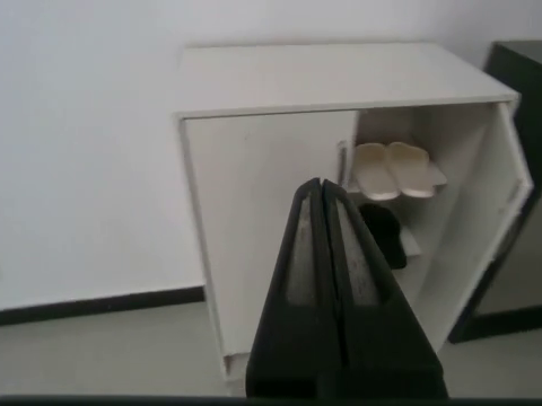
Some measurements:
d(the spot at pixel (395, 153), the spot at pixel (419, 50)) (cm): 17
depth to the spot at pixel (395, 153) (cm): 63
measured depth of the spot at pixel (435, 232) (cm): 68
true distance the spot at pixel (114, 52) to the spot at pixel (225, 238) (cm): 34
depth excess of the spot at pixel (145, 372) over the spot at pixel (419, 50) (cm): 26
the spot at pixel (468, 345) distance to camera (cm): 91
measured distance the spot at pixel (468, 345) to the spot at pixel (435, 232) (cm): 43
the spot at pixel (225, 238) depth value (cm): 53
